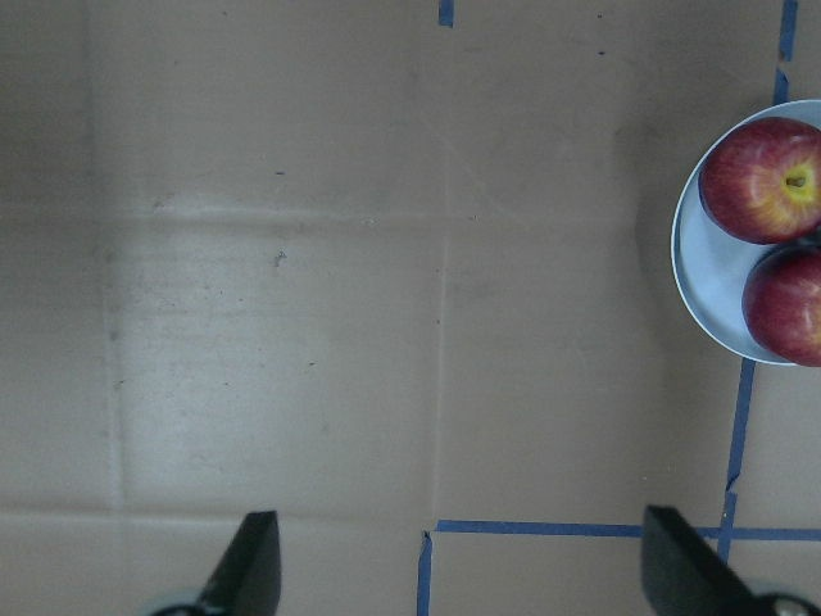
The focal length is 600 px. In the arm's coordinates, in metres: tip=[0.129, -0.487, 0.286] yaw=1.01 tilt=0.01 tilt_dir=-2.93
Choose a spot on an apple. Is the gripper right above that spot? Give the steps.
Apple: pixel (760, 179)
Going straight down, the gripper lands at: (433, 345)
Error right in the image ≈ 0.196 m
Error up in the image ≈ 0.110 m
Image right, in the arm's axes = (cos(yaw), sin(yaw)) = (cos(1.01), sin(1.01)) = (0.532, 0.847)
Image up, in the arm's axes = (-sin(yaw), cos(yaw)) = (-0.847, 0.532)
Move = error right · image right + error up · image up = 0.196 · (0.532, 0.847) + 0.110 · (-0.847, 0.532) = (0.011, 0.225) m
Target = tip + move = (0.129, -0.487) + (0.011, 0.225) = (0.140, -0.262) m
Distance to move = √(0.011² + 0.225²) = 0.225 m
Lined up (within 0.02 m)? 0.225 ≥ 0.02, so no
